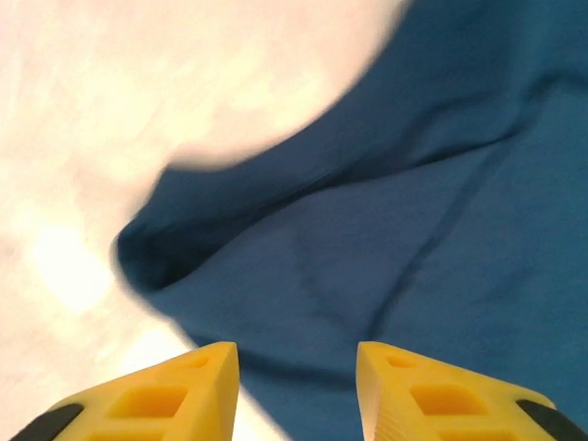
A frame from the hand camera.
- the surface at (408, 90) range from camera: 18.9 centimetres
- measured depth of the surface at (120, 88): 17.4 centimetres
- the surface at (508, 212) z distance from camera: 21.0 centimetres
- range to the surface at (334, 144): 19.1 centimetres
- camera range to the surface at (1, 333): 19.2 centimetres
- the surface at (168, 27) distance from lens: 17.1 centimetres
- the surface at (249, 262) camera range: 19.3 centimetres
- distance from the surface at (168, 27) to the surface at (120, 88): 3.5 centimetres
